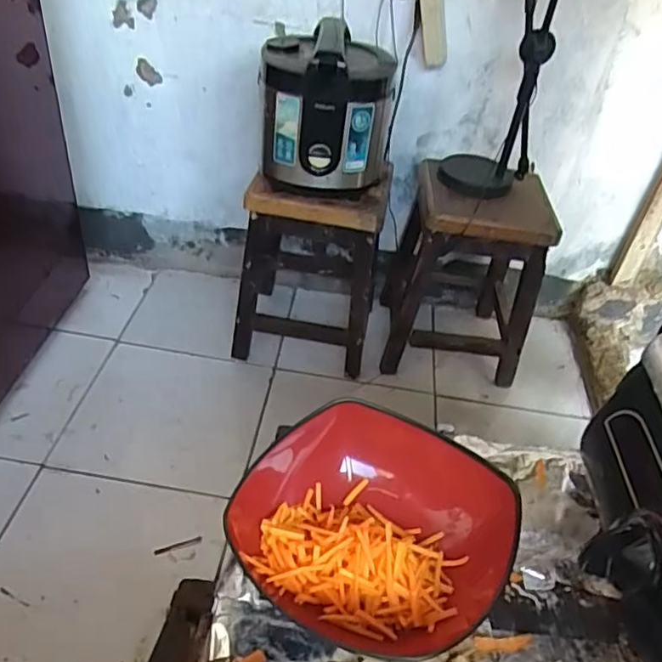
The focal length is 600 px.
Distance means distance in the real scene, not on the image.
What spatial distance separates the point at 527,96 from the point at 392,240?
0.530m

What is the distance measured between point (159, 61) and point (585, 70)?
1.053 m

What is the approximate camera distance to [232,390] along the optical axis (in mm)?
1476

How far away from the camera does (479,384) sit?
1533 millimetres

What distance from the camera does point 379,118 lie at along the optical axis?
1149 mm

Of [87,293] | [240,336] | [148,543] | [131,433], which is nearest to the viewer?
[148,543]

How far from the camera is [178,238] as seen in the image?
1801 millimetres

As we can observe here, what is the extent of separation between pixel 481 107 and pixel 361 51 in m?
0.363

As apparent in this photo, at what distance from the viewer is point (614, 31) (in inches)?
53.11

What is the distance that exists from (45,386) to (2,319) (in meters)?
0.256

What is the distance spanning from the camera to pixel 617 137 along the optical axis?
1.487 metres

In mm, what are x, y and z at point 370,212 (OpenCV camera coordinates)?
(79, -242, 1258)

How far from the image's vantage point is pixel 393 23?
1309 mm

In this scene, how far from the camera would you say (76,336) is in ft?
5.091

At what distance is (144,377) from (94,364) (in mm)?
129

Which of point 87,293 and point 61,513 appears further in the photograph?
point 87,293

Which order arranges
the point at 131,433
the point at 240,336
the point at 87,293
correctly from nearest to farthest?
the point at 131,433 → the point at 240,336 → the point at 87,293

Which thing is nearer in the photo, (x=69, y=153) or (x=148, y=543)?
(x=148, y=543)

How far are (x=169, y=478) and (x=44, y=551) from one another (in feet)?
0.859

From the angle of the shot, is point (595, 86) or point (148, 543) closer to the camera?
point (148, 543)

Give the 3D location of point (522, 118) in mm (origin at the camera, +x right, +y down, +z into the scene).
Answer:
(392, -434, 1273)

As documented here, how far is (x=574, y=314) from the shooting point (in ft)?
5.842

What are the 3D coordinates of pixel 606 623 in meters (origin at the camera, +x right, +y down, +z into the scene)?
(0.194, 0.206, 0.415)
